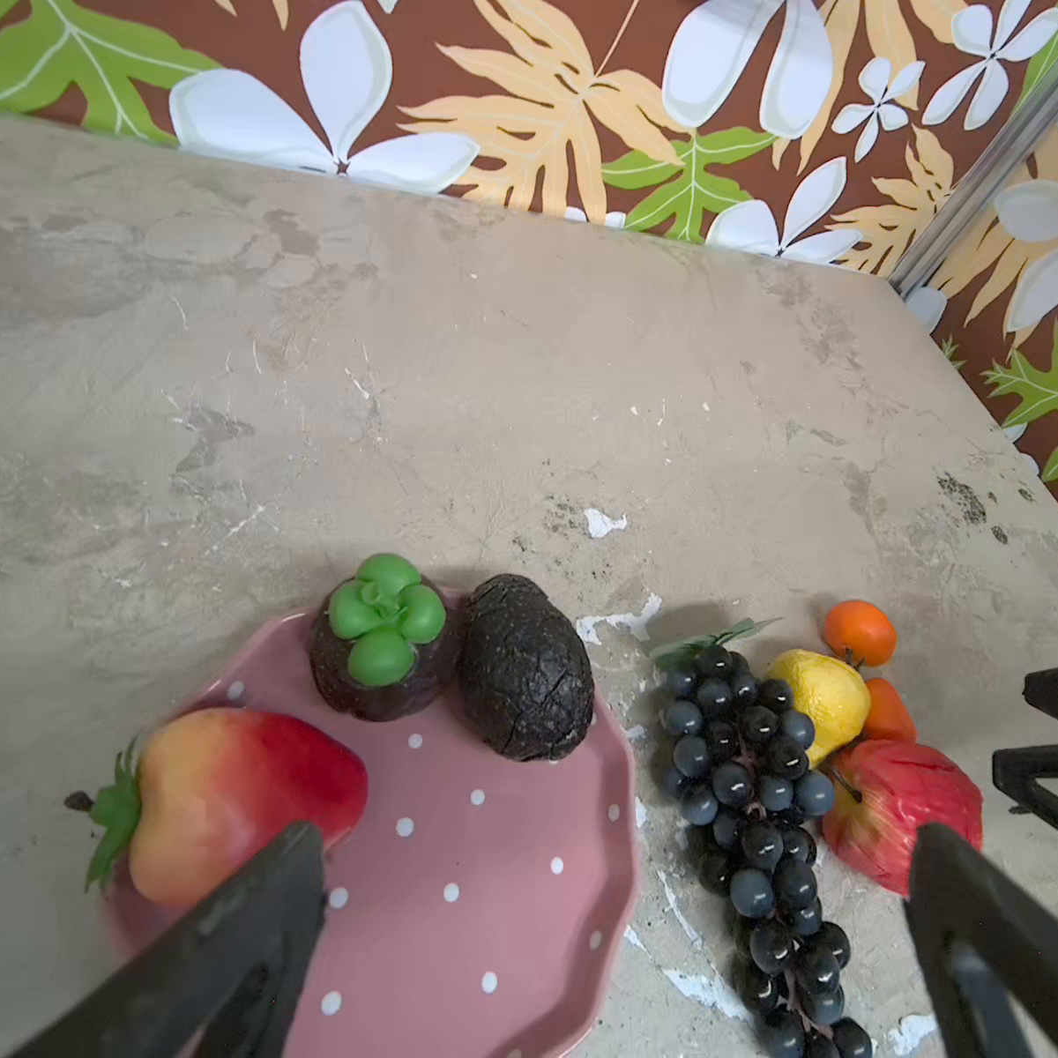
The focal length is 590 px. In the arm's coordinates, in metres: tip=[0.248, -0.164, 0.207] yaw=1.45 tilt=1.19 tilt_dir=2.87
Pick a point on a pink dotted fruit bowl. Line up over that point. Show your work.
Pink dotted fruit bowl: pixel (469, 879)
Spot straight below the gripper: (441, 970)
Error right in the picture ≈ 0.006 m
Error up in the picture ≈ 0.029 m
Picture right, in the arm's axes = (cos(yaw), sin(yaw)) = (cos(1.45), sin(1.45)) = (0.121, 0.993)
Picture up, in the arm's axes = (-sin(yaw), cos(yaw)) = (-0.993, 0.121)
Move = error right × picture right + error up × picture up = 0.006 × (0.121, 0.993) + 0.029 × (-0.993, 0.121) = (-0.028, 0.009) m
Goal = tip + move = (0.248, -0.164) + (-0.028, 0.009) = (0.220, -0.155) m
Length of the move = √((-0.028)² + 0.009²) = 0.029 m
Lined up before the move (within 0.02 m)? 0.029 ≥ 0.02, so no
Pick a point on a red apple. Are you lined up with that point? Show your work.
Red apple: pixel (242, 795)
Spot straight below the gripper: (441, 970)
Error right in the picture ≈ -0.077 m
Error up in the picture ≈ 0.037 m
Picture right, in the arm's axes = (cos(yaw), sin(yaw)) = (cos(1.45), sin(1.45)) = (0.121, 0.993)
Picture up, in the arm's axes = (-sin(yaw), cos(yaw)) = (-0.993, 0.121)
Move = error right × picture right + error up × picture up = -0.077 × (0.121, 0.993) + 0.037 × (-0.993, 0.121) = (-0.046, -0.072) m
Goal = tip + move = (0.248, -0.164) + (-0.046, -0.072) = (0.202, -0.236) m
Length of the move = √((-0.046)² + (-0.072)²) = 0.085 m
Lined up (within 0.02 m)? 0.085 ≥ 0.02, so no
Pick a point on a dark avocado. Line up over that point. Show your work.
Dark avocado: pixel (525, 679)
Spot straight below the gripper: (441, 970)
Error right in the picture ≈ 0.009 m
Error up in the picture ≈ 0.087 m
Picture right, in the arm's axes = (cos(yaw), sin(yaw)) = (cos(1.45), sin(1.45)) = (0.121, 0.993)
Picture up, in the arm's axes = (-sin(yaw), cos(yaw)) = (-0.993, 0.121)
Move = error right × picture right + error up × picture up = 0.009 × (0.121, 0.993) + 0.087 × (-0.993, 0.121) = (-0.085, 0.019) m
Goal = tip + move = (0.248, -0.164) + (-0.085, 0.019) = (0.163, -0.145) m
Length of the move = √((-0.085)² + 0.019²) = 0.087 m
Lined up before the move (within 0.02 m)? 0.087 ≥ 0.02, so no
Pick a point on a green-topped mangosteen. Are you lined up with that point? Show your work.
Green-topped mangosteen: pixel (383, 652)
Spot straight below the gripper: (441, 970)
Error right in the picture ≈ -0.047 m
Error up in the picture ≈ 0.085 m
Picture right, in the arm's axes = (cos(yaw), sin(yaw)) = (cos(1.45), sin(1.45)) = (0.121, 0.993)
Picture up, in the arm's axes = (-sin(yaw), cos(yaw)) = (-0.993, 0.121)
Move = error right × picture right + error up × picture up = -0.047 × (0.121, 0.993) + 0.085 × (-0.993, 0.121) = (-0.090, -0.036) m
Goal = tip + move = (0.248, -0.164) + (-0.090, -0.036) = (0.158, -0.200) m
Length of the move = √((-0.090)² + (-0.036)²) = 0.097 m
Lined up (within 0.02 m)? 0.097 ≥ 0.02, so no
